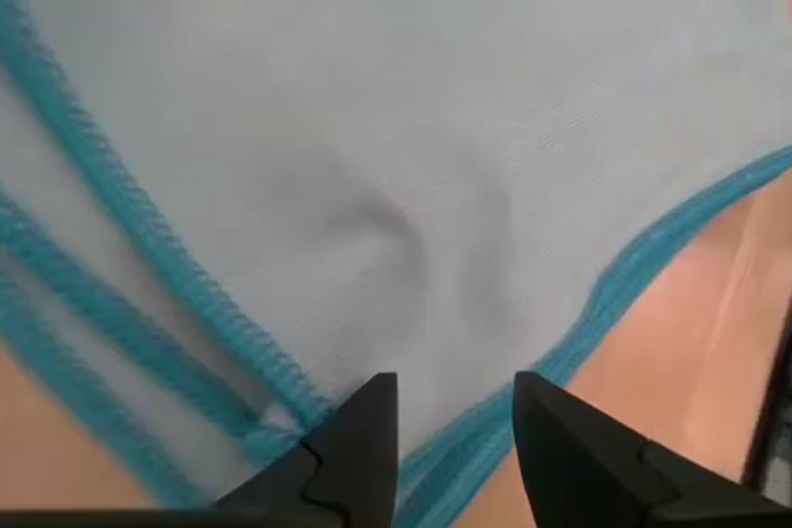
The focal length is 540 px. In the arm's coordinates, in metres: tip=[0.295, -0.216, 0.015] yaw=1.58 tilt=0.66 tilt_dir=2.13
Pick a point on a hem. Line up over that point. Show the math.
Hem: at (453, 443)
Spot straight below the gripper: (416, 389)
Error right in the image ~ 0.010 m
Error up in the image ~ -0.014 m
Image right, in the arm's axes = (cos(yaw), sin(yaw)) = (cos(1.58), sin(1.58)) = (-0.009, 1.000)
Image up, in the arm's axes = (-sin(yaw), cos(yaw)) = (-1.000, -0.009)
Move = error right * image right + error up * image up = 0.010 * (-0.009, 1.000) + (-0.014) * (-1.000, -0.009) = (0.014, 0.010) m
Target = tip + move = (0.295, -0.216) + (0.014, 0.010) = (0.309, -0.206) m
Distance to move = sqrt(0.014**2 + 0.010**2) = 0.017 m
Lined up before the move (within 0.02 m)? 0.017 < 0.02, so yes
